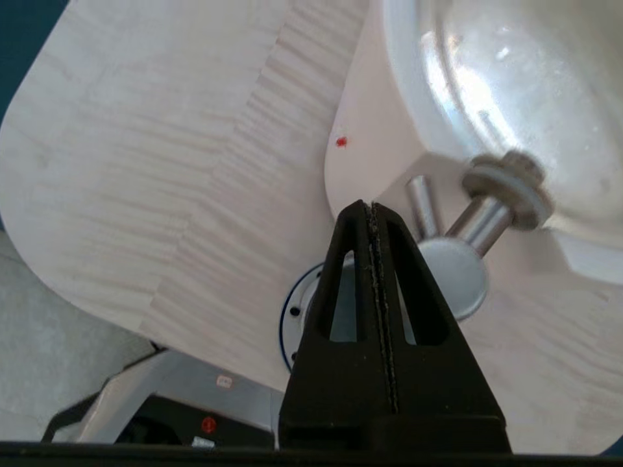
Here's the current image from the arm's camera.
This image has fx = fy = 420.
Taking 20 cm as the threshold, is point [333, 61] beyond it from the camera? yes
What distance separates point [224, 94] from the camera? approx. 39.8 cm
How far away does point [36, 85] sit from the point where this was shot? approx. 38.2 cm
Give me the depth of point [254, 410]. approx. 89.2 cm
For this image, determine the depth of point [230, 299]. approx. 36.7 cm
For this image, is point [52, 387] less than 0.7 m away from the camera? no
